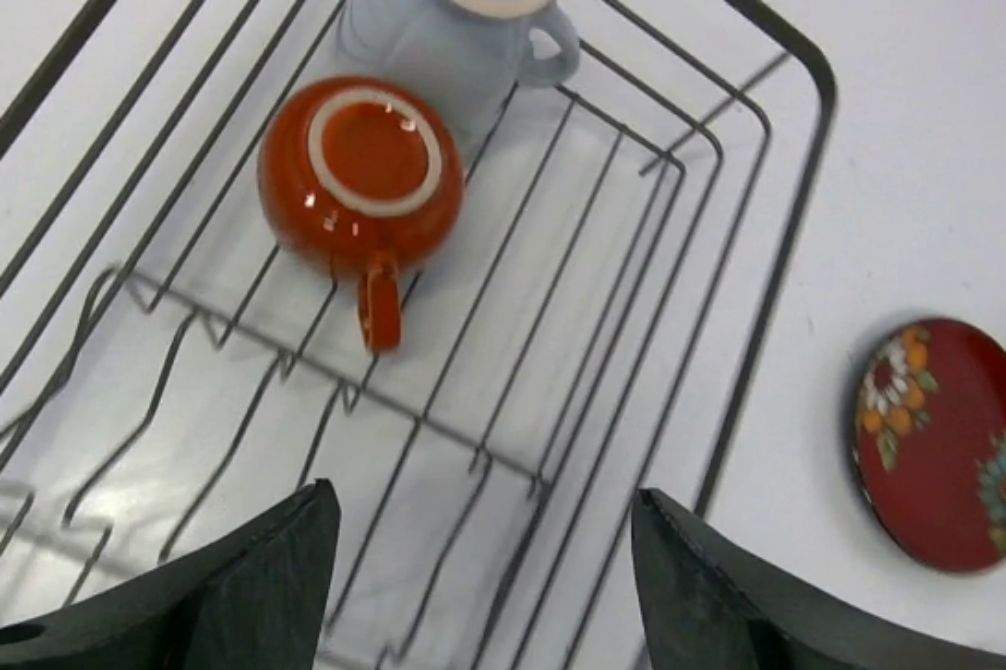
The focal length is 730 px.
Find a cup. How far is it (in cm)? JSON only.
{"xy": [451, 23], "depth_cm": 27.0}
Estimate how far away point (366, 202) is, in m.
0.271
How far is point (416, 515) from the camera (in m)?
0.342
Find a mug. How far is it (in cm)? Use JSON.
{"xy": [362, 167], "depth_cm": 27.2}
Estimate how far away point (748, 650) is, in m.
0.077
